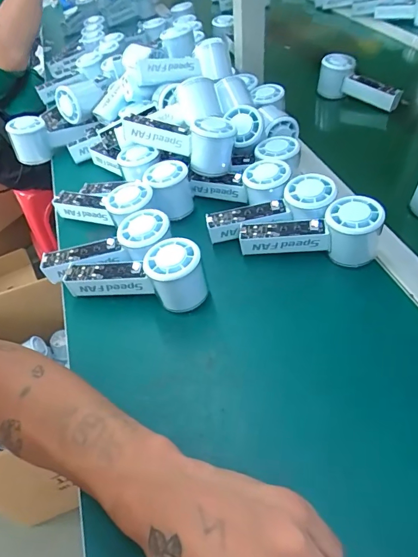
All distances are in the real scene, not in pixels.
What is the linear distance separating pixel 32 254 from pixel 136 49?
109.3 centimetres

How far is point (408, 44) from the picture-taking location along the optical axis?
33.81 inches

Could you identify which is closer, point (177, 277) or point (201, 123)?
point (177, 277)

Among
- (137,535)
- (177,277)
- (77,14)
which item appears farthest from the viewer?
(77,14)

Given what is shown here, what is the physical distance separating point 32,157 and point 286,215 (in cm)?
43.7

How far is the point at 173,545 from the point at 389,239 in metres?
0.384

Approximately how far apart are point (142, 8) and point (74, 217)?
1030mm

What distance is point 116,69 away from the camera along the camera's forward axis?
2.409ft

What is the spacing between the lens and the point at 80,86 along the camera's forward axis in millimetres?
666

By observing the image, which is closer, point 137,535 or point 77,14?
point 137,535

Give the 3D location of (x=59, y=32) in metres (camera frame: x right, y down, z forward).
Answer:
(-0.457, -0.749, 1.185)

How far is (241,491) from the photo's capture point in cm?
22.8

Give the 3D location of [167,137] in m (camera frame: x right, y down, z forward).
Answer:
(-0.053, -0.183, 0.505)

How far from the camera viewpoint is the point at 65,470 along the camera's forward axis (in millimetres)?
265

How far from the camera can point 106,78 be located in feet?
2.529

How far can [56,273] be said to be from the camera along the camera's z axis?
43.9cm

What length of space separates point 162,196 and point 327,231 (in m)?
0.202

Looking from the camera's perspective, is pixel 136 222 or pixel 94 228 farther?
pixel 94 228

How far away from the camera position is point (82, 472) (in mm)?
252

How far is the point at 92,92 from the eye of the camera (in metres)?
0.652

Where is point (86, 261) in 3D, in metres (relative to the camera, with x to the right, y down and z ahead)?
(-0.136, -0.019, 0.430)

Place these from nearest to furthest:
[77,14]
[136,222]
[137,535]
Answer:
[137,535]
[136,222]
[77,14]

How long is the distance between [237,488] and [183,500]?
3.2 centimetres
